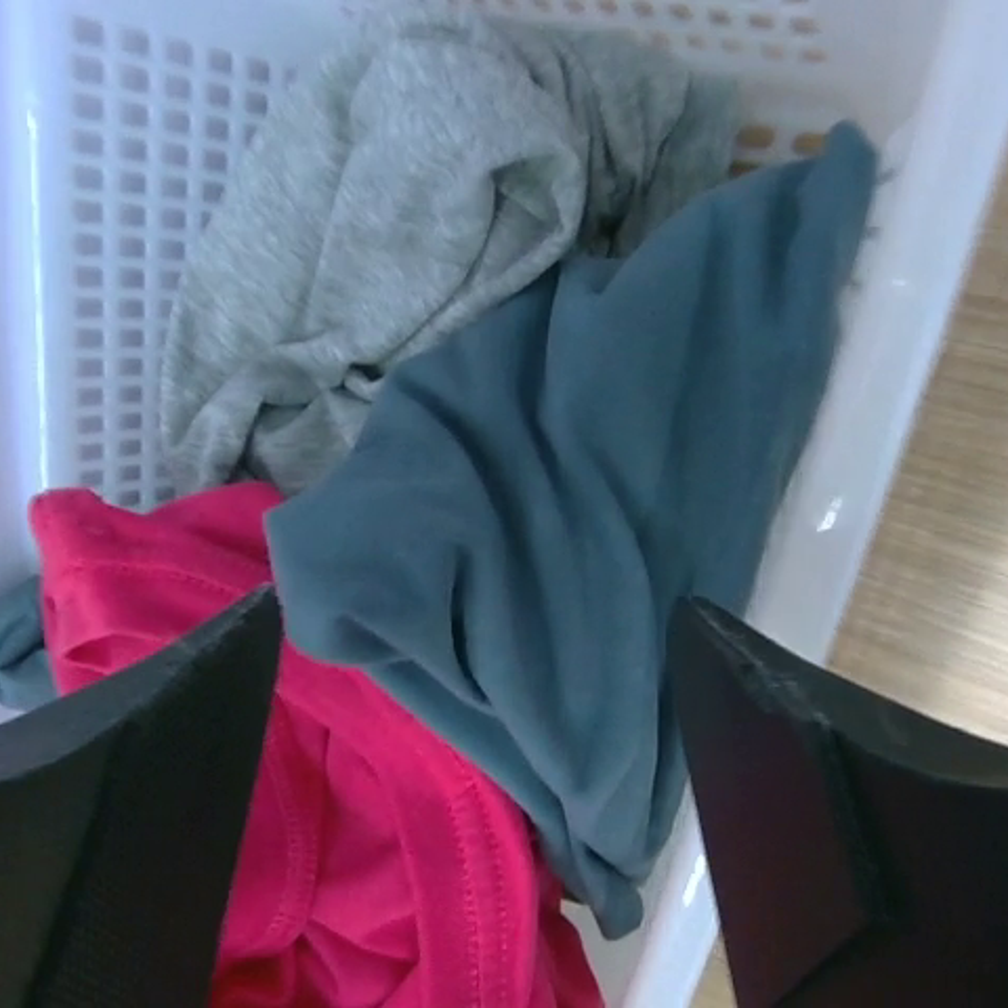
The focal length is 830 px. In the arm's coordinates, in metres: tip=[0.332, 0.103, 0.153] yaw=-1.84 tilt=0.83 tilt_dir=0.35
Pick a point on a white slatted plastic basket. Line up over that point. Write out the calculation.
White slatted plastic basket: pixel (99, 232)
Going straight down, the gripper lands at: (594, 546)
Gap right in the picture ~ -0.185 m
Gap up in the picture ~ 0.078 m
Picture right, in the arm's axes = (cos(yaw), sin(yaw)) = (cos(-1.84), sin(-1.84)) = (-0.266, -0.964)
Picture up, in the arm's axes = (-sin(yaw), cos(yaw)) = (0.964, -0.266)
Move = gap right * picture right + gap up * picture up = -0.185 * (-0.266, -0.964) + 0.078 * (0.964, -0.266) = (0.124, 0.158) m
Target = tip + move = (0.332, 0.103) + (0.124, 0.158) = (0.456, 0.261) m
Length of the move = sqrt(0.124**2 + 0.158**2) = 0.201 m
Lined up to begin with (within 0.02 m)? 0.201 >= 0.02, so no
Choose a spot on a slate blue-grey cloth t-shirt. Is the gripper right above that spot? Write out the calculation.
Slate blue-grey cloth t-shirt: pixel (561, 484)
Going straight down, the gripper lands at: (594, 546)
Gap right in the picture ~ -0.009 m
Gap up in the picture ~ 0.014 m
Picture right, in the arm's axes = (cos(yaw), sin(yaw)) = (cos(-1.84), sin(-1.84)) = (-0.266, -0.964)
Picture up, in the arm's axes = (-sin(yaw), cos(yaw)) = (0.964, -0.266)
Move = gap right * picture right + gap up * picture up = -0.009 * (-0.266, -0.964) + 0.014 * (0.964, -0.266) = (0.016, 0.005) m
Target = tip + move = (0.332, 0.103) + (0.016, 0.005) = (0.348, 0.108) m
Length of the move = sqrt(0.016**2 + 0.005**2) = 0.017 m
Lined up (within 0.02 m)? 0.017 < 0.02, so yes
